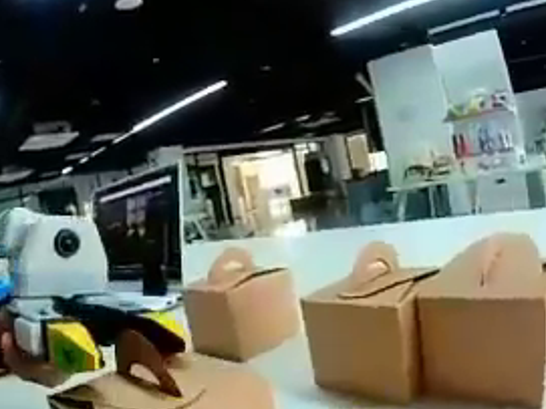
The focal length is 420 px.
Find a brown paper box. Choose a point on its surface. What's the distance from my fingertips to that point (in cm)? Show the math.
Where the fingertips would meet: pixel (299, 397), depth ≈ 12.8 cm
Brown paper box: pixel (240, 309), depth ≈ 43.5 cm
Forward = object depth - fingertip depth = 43.5 - 12.8 = 30.7 cm
Right of the fingertips ≈ -3.6 cm
Down from the fingertips ≈ 3.2 cm
Straight-line distance = √(forward² + right² + down²) = √(30.7² + (-3.6)² + 3.2²) = 31.1 cm
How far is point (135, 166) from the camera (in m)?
5.269
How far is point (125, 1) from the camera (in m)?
2.935
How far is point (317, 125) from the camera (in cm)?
519.3
